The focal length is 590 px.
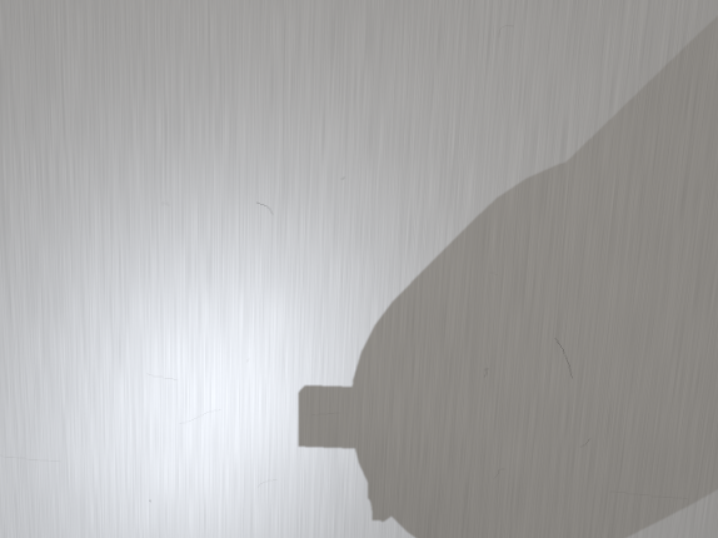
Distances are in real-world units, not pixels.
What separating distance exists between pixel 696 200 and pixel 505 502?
0.096 m

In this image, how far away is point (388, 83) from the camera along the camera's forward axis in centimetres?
14.8

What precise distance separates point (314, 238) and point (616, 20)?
93 mm

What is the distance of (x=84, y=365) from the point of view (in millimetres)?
165

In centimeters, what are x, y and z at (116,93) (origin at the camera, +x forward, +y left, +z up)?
(15.2, 6.2, 4.5)

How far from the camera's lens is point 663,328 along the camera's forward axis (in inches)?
6.12

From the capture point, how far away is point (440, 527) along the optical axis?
168 millimetres

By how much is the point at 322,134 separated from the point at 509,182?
1.96 inches

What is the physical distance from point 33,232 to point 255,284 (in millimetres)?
61

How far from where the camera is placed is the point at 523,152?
14.9 cm

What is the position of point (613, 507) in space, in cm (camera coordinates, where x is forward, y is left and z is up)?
(16.5, -7.1, -6.6)

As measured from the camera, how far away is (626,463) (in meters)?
0.162

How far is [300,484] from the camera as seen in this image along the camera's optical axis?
0.551 ft

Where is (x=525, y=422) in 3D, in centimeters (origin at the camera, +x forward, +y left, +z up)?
(16.2, -4.6, -4.2)

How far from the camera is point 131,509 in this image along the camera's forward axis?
17.2cm

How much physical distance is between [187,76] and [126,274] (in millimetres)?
55

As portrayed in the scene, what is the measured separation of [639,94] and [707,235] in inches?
1.60

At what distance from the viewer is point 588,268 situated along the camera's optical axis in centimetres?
15.4
